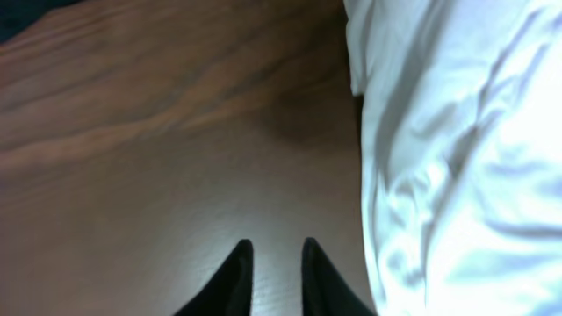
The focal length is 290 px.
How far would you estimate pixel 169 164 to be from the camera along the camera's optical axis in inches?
7.29

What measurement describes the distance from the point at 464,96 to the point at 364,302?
0.137 m

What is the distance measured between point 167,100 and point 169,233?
8.7cm

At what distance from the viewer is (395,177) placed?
0.574ft

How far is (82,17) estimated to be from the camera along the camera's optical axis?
183 mm

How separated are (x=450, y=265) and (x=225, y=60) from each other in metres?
0.186

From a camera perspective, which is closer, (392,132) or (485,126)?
(485,126)

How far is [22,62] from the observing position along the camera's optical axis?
187 millimetres

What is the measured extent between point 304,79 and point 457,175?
10.8 cm

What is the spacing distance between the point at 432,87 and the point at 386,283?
0.398ft

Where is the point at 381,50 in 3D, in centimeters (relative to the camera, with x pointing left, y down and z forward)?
(-6.3, -6.5, 17.3)

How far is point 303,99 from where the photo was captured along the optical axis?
0.585 ft

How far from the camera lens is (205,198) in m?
0.185

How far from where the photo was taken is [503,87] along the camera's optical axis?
140 mm

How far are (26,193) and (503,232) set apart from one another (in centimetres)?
29.8

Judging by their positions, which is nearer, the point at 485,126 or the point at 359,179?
the point at 485,126

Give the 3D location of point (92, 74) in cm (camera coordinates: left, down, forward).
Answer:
(12.2, -5.4, 18.5)

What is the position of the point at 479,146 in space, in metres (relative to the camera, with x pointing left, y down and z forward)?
(-0.108, -0.006, 0.152)

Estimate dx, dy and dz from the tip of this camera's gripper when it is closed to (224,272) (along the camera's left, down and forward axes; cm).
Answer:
(1.3, -0.7, -2.6)

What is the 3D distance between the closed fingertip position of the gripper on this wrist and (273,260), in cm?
9.5

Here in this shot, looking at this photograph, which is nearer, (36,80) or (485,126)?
(485,126)

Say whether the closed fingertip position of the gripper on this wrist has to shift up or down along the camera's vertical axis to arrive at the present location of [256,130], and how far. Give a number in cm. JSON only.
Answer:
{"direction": "up", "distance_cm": 5.2}

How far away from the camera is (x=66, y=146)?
0.189 meters

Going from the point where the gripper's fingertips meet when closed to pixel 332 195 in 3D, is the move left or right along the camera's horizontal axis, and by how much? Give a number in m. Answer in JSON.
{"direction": "right", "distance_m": 0.034}

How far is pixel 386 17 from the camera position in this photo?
16.9 centimetres
